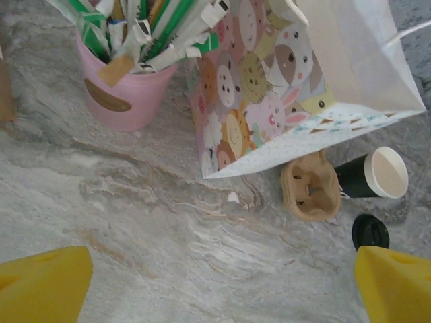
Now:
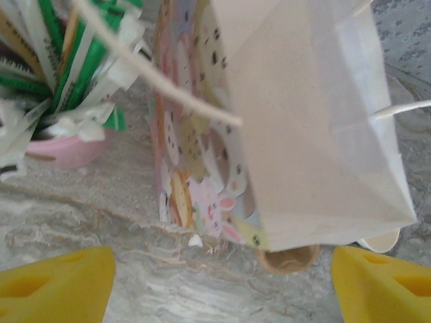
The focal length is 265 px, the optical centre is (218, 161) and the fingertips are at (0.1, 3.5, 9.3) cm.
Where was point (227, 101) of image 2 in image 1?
[293, 16]
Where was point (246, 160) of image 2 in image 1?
[312, 46]
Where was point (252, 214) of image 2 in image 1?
[318, 85]
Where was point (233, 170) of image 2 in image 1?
[299, 64]
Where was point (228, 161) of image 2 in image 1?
[294, 60]
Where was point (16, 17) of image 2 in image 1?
out of view
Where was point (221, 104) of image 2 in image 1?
[288, 21]
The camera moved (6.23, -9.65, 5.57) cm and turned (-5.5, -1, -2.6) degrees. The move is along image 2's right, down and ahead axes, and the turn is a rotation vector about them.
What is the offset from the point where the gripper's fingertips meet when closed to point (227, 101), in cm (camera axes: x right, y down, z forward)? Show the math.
Match in image 1: (293, 16)
Lens distortion: small
Corrected for the turn = (293, 16) rotated by (5.5, 1, 2.6) degrees = (310, -16)
Disparity in y = -16 - 101 = -117 px
Pixels from centre = -16 - 161 = -177 px
Depth = (focal length · move down - pixels from centre · move ahead) / disparity = (265 · (-9.65) - (-177) · 5.57) / (-117) = (-2557.25 - (-985.89)) / (-117) = -1571.36 / (-117) = 13.4 cm
Right of the camera = (x - centre x) · depth / focal length = (227 - 218) · 13.4 / 265 = 0.5 cm
Down from the camera = (y - centre y) · depth / focal length = (101 - 161) · 13.4 / 265 = -3.0 cm
Offset = (right, down, depth) - fingertips = (0.5, -3.0, 13.4) - (0.1, 3.5, 9.3) = (0.4, -6.5, 4.1) cm
Between the fingers? no
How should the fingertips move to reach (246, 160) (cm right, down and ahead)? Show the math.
Match in image 1: (312, 46)
Lens distortion: small
Corrected for the turn = (312, 46) rotated by (5.5, 1, 2.6) degrees = (328, 18)
Disparity in y = 18 - 160 = -142 px
Pixels from centre = 18 - 161 = -143 px
Depth = (focal length · move down - pixels from centre · move ahead) / disparity = (265 · (-9.65) - (-143) · 5.57) / (-142) = (-2557.25 - (-796.51)) / (-142) = -1760.74 / (-142) = 12.4 cm
Right of the camera = (x - centre x) · depth / focal length = (246 - 218) · 12.4 / 265 = 1.3 cm
Down from the camera = (y - centre y) · depth / focal length = (160 - 161) · 12.4 / 265 = 0.0 cm
Offset = (right, down, depth) - fingertips = (1.3, 0.0, 12.4) - (0.1, 3.5, 9.3) = (1.2, -3.5, 3.1) cm
Between the fingers? no
